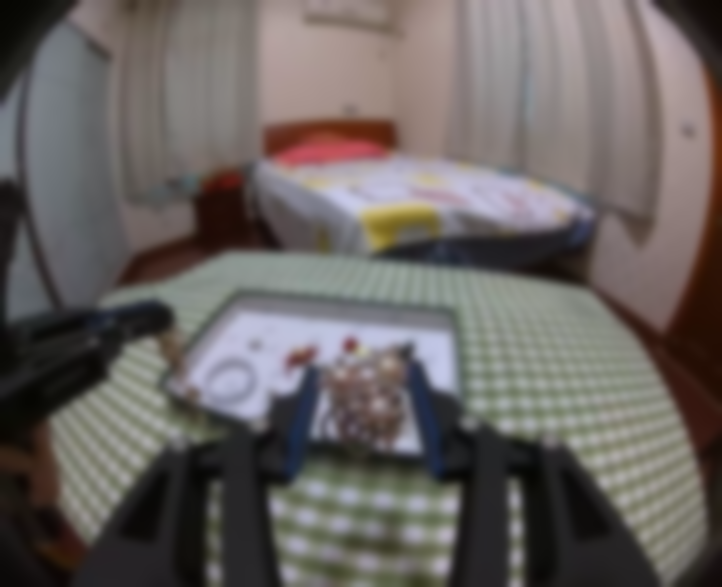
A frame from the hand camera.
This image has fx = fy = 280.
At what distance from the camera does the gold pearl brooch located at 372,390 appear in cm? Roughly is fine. 11
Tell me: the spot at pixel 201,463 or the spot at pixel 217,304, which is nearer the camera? spot at pixel 201,463
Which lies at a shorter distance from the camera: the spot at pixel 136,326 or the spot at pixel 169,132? spot at pixel 136,326
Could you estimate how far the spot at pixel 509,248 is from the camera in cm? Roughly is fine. 88
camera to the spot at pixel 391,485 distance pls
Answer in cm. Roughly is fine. 20
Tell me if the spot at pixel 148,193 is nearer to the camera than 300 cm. yes
